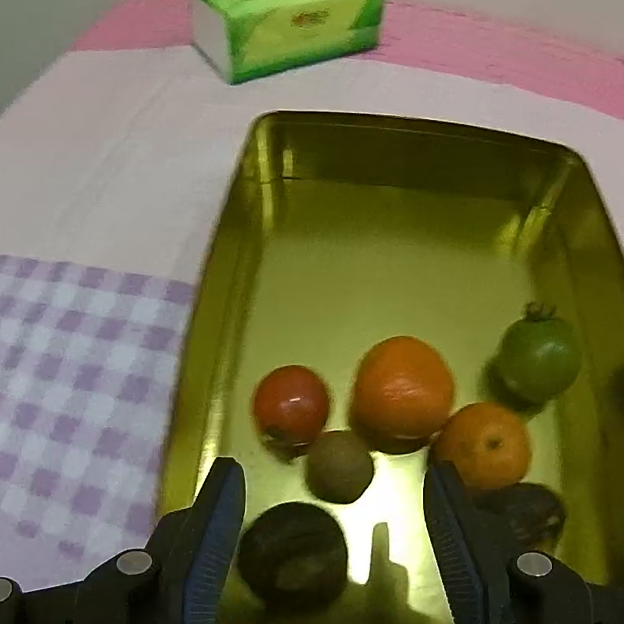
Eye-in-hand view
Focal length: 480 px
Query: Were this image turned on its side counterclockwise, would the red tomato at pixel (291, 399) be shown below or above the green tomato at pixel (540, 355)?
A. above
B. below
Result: B
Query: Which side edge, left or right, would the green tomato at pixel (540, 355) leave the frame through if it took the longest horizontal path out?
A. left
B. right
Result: A
